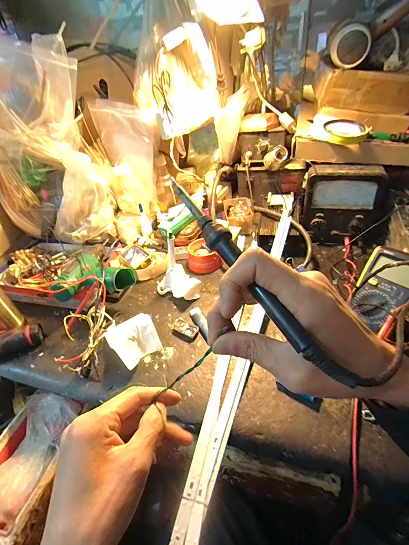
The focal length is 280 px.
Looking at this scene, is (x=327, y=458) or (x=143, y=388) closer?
(x=143, y=388)

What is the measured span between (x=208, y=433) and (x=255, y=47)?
0.731 m

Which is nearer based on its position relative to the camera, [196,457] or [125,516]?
[125,516]

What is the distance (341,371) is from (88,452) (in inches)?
7.56

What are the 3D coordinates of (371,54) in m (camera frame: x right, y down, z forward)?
(0.392, -0.512, 0.666)

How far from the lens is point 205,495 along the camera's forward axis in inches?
14.05

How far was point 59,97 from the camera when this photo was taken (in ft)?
2.078

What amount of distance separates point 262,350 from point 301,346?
3.4 centimetres

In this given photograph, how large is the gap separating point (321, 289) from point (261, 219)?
1.959 ft

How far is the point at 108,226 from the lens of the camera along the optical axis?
0.753 m

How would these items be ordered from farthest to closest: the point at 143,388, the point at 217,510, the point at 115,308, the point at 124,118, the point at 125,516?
the point at 124,118, the point at 115,308, the point at 217,510, the point at 143,388, the point at 125,516

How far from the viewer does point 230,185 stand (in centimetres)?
86.2

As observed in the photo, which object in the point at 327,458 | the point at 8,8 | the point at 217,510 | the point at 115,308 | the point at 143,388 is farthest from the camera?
the point at 8,8

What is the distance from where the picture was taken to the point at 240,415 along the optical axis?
0.418 m

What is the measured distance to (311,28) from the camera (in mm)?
1761

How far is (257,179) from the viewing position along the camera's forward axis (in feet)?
2.688

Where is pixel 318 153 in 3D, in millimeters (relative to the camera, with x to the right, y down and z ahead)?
(258, -269, 640)

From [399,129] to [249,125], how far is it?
0.350 meters

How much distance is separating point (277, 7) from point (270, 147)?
2.139ft

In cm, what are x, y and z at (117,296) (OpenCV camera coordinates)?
(-19.4, 5.5, 63.6)

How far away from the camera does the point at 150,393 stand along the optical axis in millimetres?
273

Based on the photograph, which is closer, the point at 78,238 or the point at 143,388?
the point at 143,388

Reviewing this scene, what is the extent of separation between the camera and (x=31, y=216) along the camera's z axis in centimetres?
78.1
